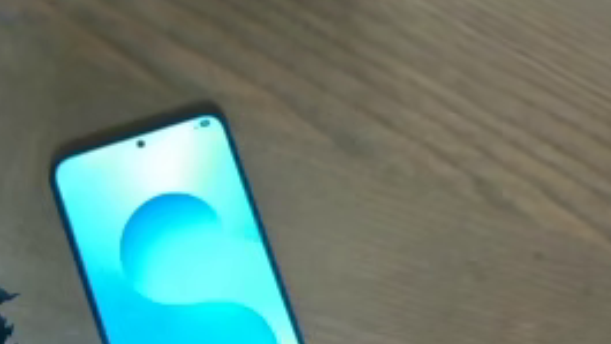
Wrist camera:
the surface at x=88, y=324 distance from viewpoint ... 12.2 inches
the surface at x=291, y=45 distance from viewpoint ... 14.0 inches
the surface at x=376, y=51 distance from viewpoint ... 14.6 inches
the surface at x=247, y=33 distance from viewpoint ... 13.7 inches
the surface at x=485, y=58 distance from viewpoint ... 15.6 inches
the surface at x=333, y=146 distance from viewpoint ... 14.1 inches
